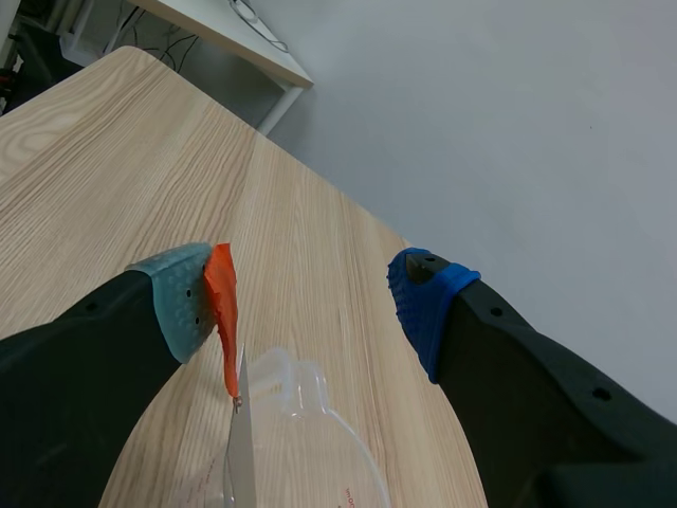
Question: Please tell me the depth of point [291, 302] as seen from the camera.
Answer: 41.4 cm

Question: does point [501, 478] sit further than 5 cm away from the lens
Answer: Yep

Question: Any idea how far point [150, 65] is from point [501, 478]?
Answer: 61.5 cm

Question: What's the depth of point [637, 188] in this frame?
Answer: 80.0 cm

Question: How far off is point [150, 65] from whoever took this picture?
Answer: 54.2 cm

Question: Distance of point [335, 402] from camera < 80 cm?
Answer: Yep

